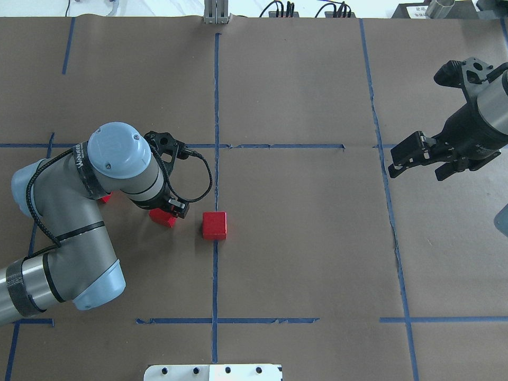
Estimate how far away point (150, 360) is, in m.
0.730
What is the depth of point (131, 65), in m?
0.980
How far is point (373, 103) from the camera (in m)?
0.940
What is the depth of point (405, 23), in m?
1.033
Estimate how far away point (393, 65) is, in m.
0.984
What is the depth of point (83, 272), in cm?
50.4
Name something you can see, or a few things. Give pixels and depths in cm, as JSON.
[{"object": "aluminium frame post", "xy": [216, 11], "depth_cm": 99.0}, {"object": "metal cup", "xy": [437, 9], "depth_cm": 107.6}]
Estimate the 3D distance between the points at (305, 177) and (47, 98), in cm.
67.5
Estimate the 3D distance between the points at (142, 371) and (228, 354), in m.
0.170
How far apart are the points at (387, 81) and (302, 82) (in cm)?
22.4
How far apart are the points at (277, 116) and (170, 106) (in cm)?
27.1
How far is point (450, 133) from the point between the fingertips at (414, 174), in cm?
12.8
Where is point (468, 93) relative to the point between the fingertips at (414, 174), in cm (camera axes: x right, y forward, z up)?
-0.4, -14.5, 10.0
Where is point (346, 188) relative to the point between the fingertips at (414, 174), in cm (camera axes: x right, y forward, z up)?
-3.9, 23.1, -2.2
